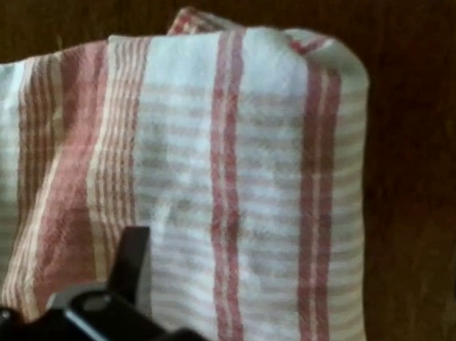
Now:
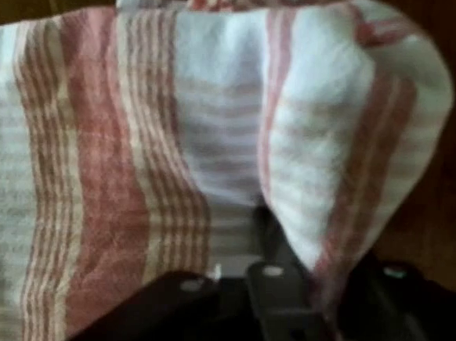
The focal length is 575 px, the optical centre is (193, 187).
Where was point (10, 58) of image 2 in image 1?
[17, 87]
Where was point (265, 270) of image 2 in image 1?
moved
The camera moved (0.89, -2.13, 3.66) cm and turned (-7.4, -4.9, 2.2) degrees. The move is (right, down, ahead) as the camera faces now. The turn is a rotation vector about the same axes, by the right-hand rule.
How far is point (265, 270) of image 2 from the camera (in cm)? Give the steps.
Match in image 1: it moved, so can't triangulate
Depth ≈ 13.0 cm
